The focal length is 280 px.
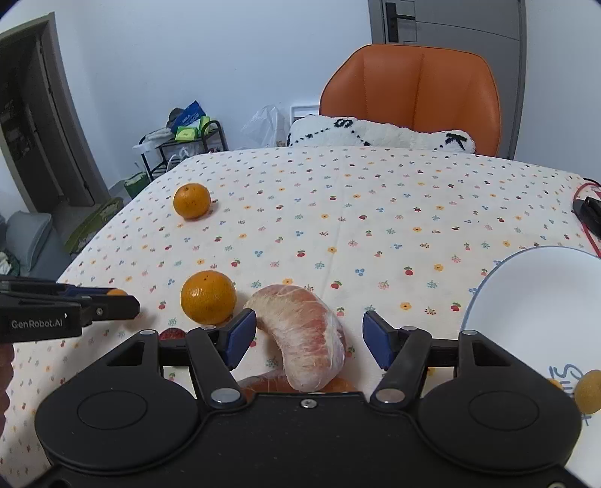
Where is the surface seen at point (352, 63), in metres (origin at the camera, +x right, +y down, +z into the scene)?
(0.119, -0.498, 0.631)

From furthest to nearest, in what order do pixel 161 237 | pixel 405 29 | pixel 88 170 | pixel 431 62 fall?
pixel 88 170
pixel 405 29
pixel 431 62
pixel 161 237

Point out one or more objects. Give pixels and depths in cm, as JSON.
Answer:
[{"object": "peeled pomelo segment", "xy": [306, 334], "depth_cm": 14.2}, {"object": "white bowl", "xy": [533, 300], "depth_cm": 14.2}]

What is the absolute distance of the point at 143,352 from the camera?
0.229 ft

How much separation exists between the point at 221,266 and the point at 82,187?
113.95 inches

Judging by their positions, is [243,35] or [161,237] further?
[243,35]

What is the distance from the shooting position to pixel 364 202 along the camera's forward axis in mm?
282

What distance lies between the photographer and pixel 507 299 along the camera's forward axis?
0.14 metres

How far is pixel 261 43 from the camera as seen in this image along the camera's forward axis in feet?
4.20

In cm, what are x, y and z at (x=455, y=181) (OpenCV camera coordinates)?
(17.6, -8.0, 29.7)

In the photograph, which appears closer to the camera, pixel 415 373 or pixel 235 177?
pixel 415 373

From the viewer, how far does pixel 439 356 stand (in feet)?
0.27

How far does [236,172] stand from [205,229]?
0.13m

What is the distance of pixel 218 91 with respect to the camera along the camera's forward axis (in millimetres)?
1528

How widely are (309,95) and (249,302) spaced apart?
1.57 m

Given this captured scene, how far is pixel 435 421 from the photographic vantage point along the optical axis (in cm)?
4.5

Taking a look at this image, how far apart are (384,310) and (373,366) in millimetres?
42

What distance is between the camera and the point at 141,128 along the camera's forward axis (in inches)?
71.38
